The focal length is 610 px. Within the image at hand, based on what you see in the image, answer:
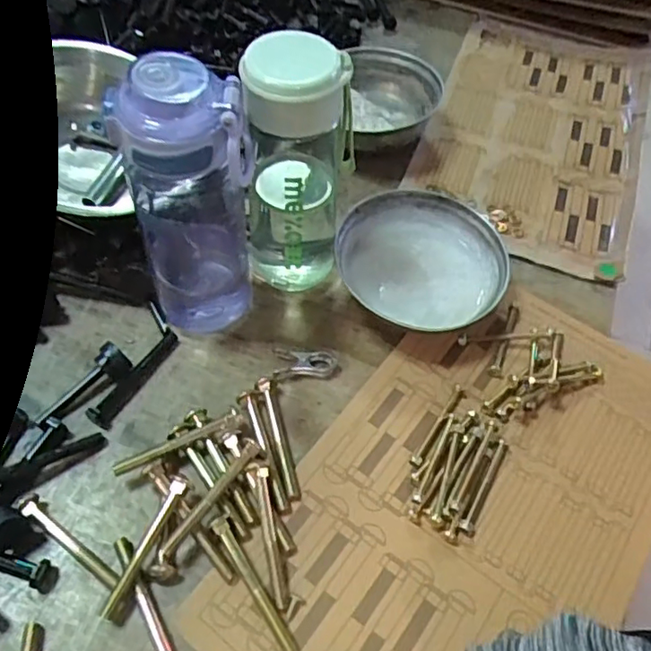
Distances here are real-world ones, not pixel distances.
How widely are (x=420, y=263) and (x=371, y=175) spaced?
161 mm

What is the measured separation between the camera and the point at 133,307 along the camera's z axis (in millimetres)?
533

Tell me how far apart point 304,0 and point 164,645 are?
2.634ft

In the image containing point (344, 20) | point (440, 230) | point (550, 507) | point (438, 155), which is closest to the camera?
point (550, 507)

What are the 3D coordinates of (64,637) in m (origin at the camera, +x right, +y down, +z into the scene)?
(-0.164, 0.195, 0.385)

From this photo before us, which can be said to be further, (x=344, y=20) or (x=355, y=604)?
(x=344, y=20)

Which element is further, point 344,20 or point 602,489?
point 344,20

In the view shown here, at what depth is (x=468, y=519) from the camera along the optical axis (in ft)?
1.395

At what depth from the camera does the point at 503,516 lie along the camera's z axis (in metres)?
0.434

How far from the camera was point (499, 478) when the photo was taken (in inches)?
17.59

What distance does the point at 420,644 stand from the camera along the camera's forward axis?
38.7 centimetres

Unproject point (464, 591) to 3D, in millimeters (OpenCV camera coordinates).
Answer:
(91, 175, 405)

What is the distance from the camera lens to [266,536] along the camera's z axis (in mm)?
413

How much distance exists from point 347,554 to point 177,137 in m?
0.291

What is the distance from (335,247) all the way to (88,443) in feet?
0.820

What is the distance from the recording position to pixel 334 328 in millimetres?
524

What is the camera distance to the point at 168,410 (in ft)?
1.580

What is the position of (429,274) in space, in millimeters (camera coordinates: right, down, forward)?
(91, -44, 534)

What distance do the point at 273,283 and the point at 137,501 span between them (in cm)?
21.3

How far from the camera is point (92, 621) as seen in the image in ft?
1.281

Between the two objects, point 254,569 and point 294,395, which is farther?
point 294,395

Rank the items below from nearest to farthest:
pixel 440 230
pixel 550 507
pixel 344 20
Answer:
pixel 550 507, pixel 440 230, pixel 344 20

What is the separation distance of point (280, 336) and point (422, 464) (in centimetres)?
16.1
